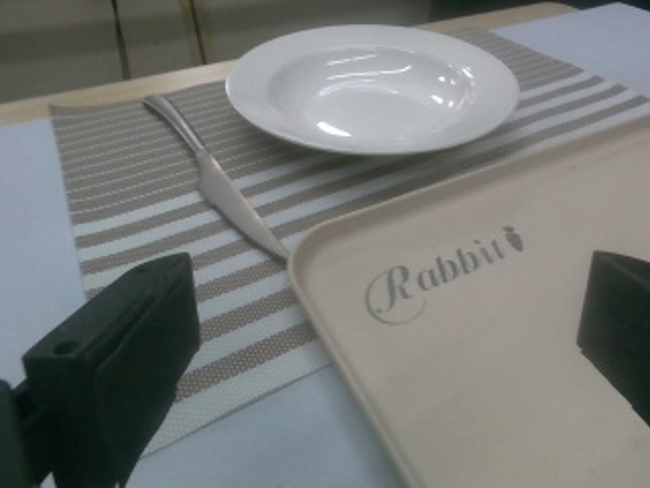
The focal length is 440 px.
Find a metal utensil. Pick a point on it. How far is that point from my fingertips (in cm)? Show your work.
Where the fingertips would meet: pixel (385, 269), depth ~ 11.2 cm
Metal utensil: pixel (218, 188), depth ~ 27.3 cm
Forward = object depth - fingertip depth = 27.3 - 11.2 = 16.1 cm
Right of the fingertips ~ -8.8 cm
Down from the fingertips ~ -4.1 cm
Straight-line distance = sqrt(forward**2 + right**2 + down**2) = sqrt(16.1**2 + (-8.8)**2 + (-4.1)**2) = 18.8 cm
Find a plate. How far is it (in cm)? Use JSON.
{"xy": [350, 88], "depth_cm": 36.7}
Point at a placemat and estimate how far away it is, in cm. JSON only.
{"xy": [143, 218], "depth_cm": 25.5}
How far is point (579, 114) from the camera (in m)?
0.35
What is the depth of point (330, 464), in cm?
16.0
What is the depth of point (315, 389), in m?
0.18
